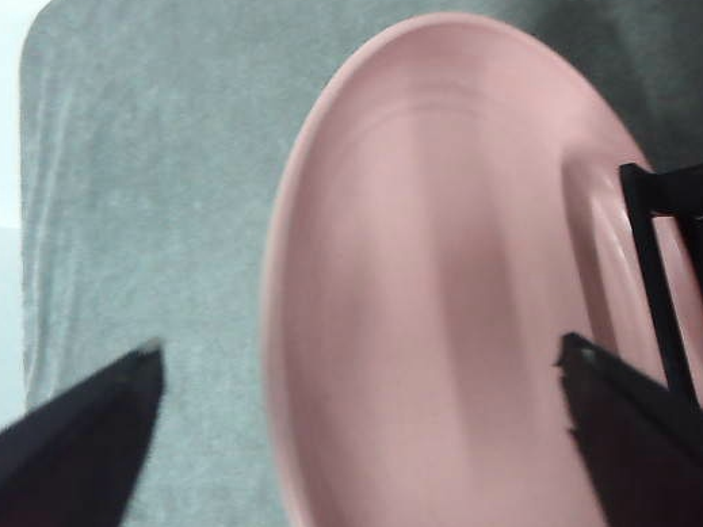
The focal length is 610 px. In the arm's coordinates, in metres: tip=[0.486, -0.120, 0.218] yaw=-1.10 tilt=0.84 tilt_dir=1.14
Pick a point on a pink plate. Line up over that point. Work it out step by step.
Pink plate: at (462, 290)
Going straight down, the gripper lands at: (547, 363)
Error right in the image: about -0.016 m
Error up in the image: about 0.023 m
Image right, in the arm's axes = (cos(yaw), sin(yaw)) = (cos(-1.10), sin(-1.10)) = (0.454, -0.891)
Image up, in the arm's axes = (-sin(yaw), cos(yaw)) = (0.891, 0.454)
Move = error right * image right + error up * image up = -0.016 * (0.454, -0.891) + 0.023 * (0.891, 0.454) = (0.013, 0.025) m
Goal = tip + move = (0.486, -0.120) + (0.013, 0.025) = (0.499, -0.095) m
Distance to move = sqrt(0.013^2 + 0.025^2) = 0.028 m
Lined up before the move (within 0.02 m)? 0.028 >= 0.02, so no
